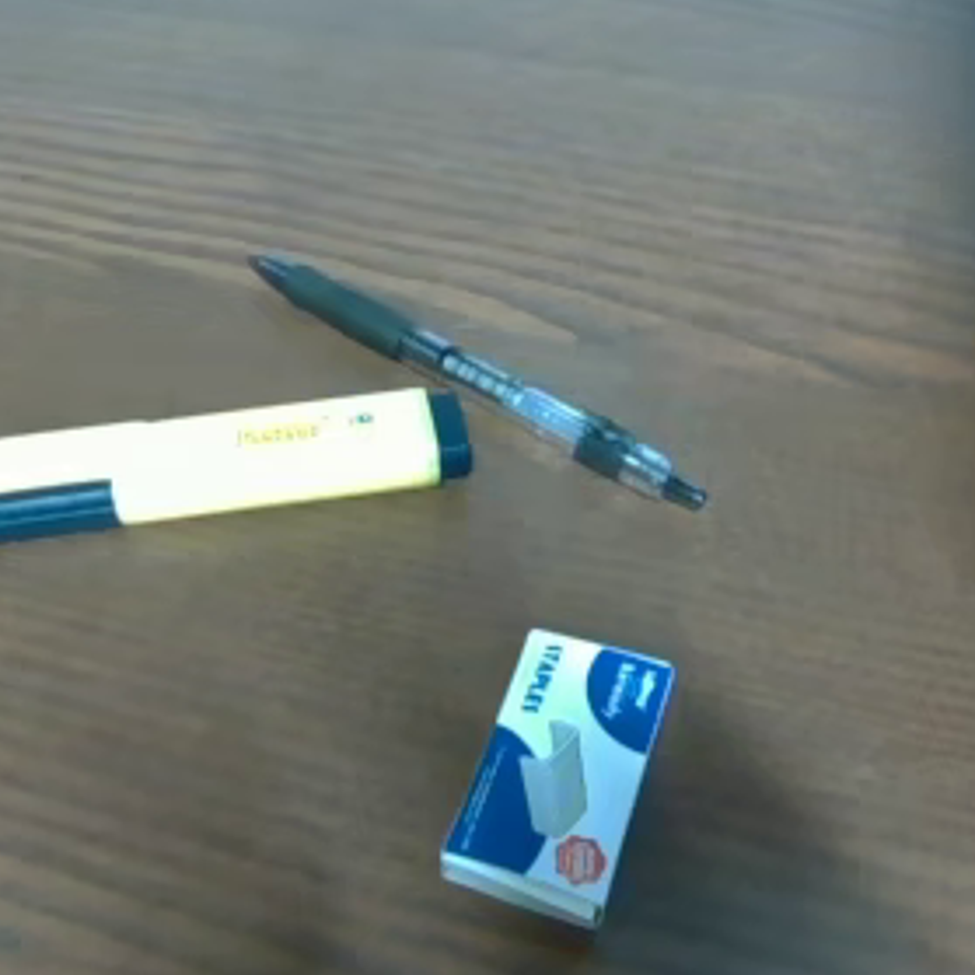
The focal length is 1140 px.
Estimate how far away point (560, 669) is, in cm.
22.8
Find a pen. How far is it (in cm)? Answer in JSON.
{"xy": [602, 445], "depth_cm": 27.9}
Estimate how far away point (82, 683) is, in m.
0.24
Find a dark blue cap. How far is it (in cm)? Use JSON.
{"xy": [54, 511], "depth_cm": 25.6}
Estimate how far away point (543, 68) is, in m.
0.40
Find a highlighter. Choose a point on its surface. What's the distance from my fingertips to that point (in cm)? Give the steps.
Where the fingertips would meet: at (465, 916), depth ≈ 9.5 cm
Highlighter: at (354, 445), depth ≈ 26.7 cm
Ahead = object depth - fingertip depth = 26.7 - 9.5 = 17.2 cm
Right of the fingertips ≈ -2.8 cm
Down from the fingertips ≈ -5.0 cm
Total distance = √(ahead² + right² + down²) = √(17.2² + (-2.8)² + (-5.0)²) = 18.1 cm
